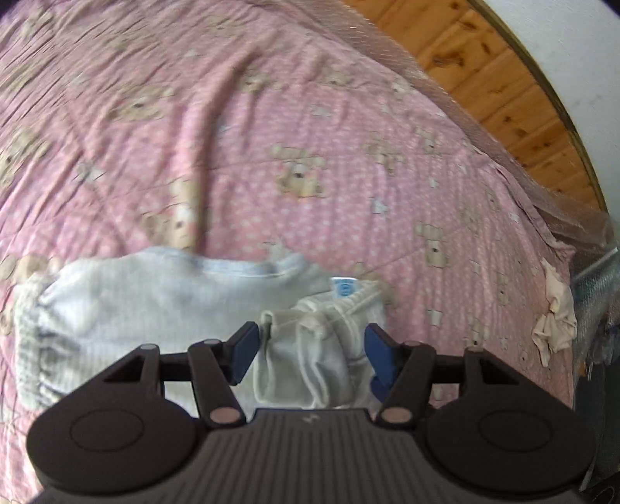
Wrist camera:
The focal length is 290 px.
the pink bedspread seen at [349, 163] distance from lens (inches)	11
